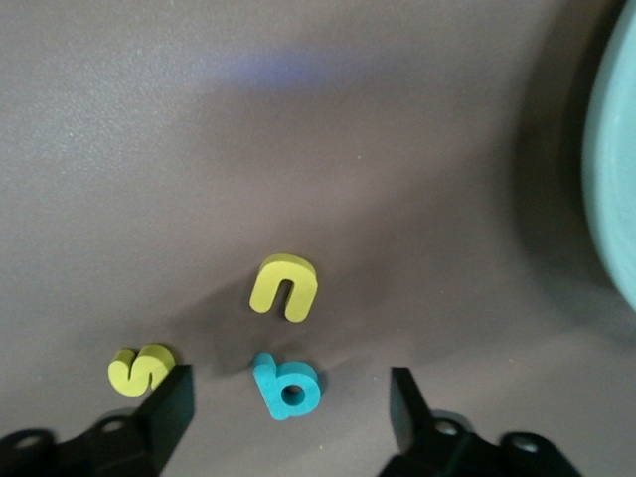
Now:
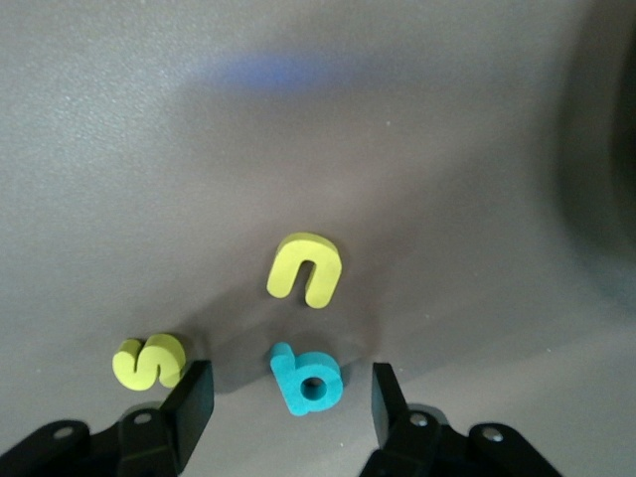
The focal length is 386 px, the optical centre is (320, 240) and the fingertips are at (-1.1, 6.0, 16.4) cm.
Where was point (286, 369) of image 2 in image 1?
[268, 377]
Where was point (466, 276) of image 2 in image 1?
[433, 293]
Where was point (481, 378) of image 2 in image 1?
[449, 383]
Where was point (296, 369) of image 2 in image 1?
[277, 377]
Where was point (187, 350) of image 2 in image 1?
[177, 359]
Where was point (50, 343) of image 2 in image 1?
[50, 352]
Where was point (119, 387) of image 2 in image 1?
[114, 393]
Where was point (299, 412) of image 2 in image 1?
[280, 417]
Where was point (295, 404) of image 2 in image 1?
[276, 410]
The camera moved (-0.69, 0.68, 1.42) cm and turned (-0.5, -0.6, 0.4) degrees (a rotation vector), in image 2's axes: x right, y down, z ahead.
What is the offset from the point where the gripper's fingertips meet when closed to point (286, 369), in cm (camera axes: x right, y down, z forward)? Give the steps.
Match in image 1: (268, 377)
Lens distortion: small
Without the rotation = (268, 377) rotated by (0.5, 0.6, -0.4) degrees = (273, 373)
Disparity in x = 273 - 286 = -13 px
Pixels from centre = 273 - 320 = -47 px
Depth = (focal length × move right - pixels from centre × move ahead) / disparity = (386 × (-0.69) - (-47) × 1.42) / (-13) = (-266.34 - (-66.74)) / (-13) = -199.6 / (-13) = 15.4 cm
Right of the camera = (x - centre x) × depth / focal length = (286 - 320) × 15.4 / 386 = -1.4 cm
Down from the camera = (y - centre y) × depth / focal length = (369 - 240) × 15.4 / 386 = 5.1 cm
From the fingertips = (right, down, depth) - fingertips = (-1.4, 5.1, 15.4) - (-1.1, 6.0, 16.4) = (-0.3, -0.9, -1.0) cm
If I closed now, would that point be between the fingertips? yes
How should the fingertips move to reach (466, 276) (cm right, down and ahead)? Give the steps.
Match in image 1: (433, 293)
Lens distortion: small
Without the rotation = (433, 293) rotated by (0.5, 0.6, -0.4) degrees = (438, 289)
Disparity in x = 438 - 466 = -28 px
Pixels from centre = 438 - 320 = 118 px
Depth = (focal length × move right - pixels from centre × move ahead) / disparity = (386 × (-0.69) - 118 × 1.42) / (-28) = (-266.34 - 167.56) / (-28) = -433.9 / (-28) = 15.5 cm
Right of the camera = (x - centre x) × depth / focal length = (466 - 320) × 15.5 / 386 = 5.9 cm
Down from the camera = (y - centre y) × depth / focal length = (276 - 240) × 15.5 / 386 = 1.4 cm
From the fingertips = (right, down, depth) - fingertips = (5.9, 1.4, 15.5) - (-1.1, 6.0, 16.4) = (7.0, -4.6, -0.9) cm
If I closed now, would that point be between the fingertips? no
